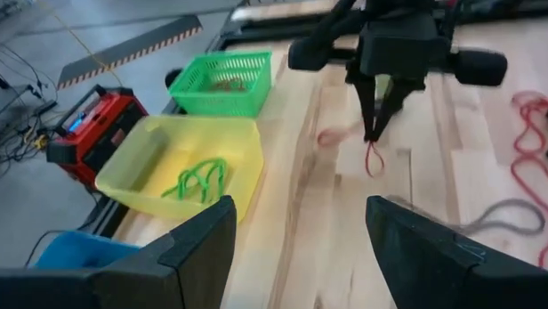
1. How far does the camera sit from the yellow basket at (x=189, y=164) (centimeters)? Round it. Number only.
42
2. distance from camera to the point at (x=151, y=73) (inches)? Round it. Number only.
96
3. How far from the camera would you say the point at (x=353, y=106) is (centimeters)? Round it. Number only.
42
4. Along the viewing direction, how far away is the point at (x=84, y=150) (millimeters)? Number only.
1388
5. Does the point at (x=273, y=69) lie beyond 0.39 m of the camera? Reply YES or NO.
YES
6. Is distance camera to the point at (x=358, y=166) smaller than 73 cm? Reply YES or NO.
YES
